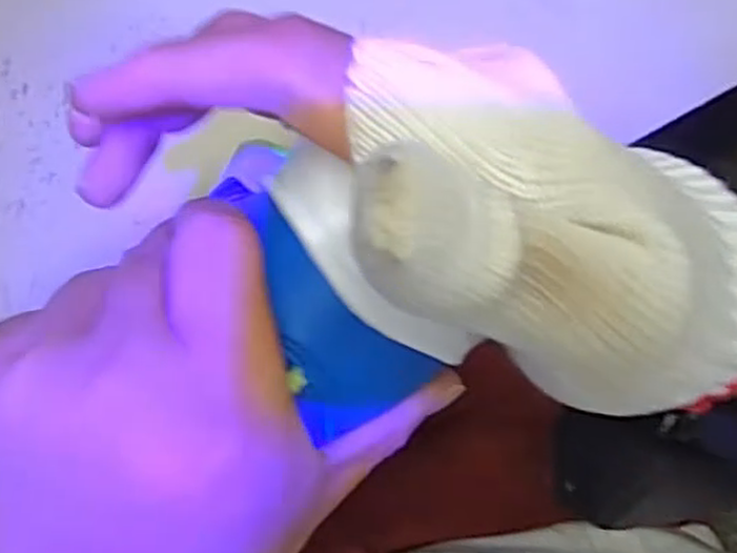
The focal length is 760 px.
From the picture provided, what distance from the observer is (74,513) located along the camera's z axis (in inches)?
5.71

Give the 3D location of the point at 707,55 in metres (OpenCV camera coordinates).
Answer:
(0.142, -0.099, 0.367)

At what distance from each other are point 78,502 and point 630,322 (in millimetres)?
111

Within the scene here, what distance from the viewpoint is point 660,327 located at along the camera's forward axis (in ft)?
0.52

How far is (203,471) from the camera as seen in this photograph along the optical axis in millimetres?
145

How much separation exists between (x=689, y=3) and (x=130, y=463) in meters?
0.33

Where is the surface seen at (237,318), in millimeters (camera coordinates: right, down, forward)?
(-28, 8, 155)

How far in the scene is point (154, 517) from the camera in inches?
5.74

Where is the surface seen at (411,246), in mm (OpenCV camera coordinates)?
(5, -5, 124)

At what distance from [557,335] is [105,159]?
0.11 metres

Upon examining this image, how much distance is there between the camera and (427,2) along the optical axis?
0.35m

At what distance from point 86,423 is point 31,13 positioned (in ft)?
0.86

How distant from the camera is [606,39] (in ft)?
1.19

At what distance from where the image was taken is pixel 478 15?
1.157 ft

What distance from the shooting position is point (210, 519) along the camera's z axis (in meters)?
0.15

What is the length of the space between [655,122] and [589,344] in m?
0.24

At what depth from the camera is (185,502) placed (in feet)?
0.48
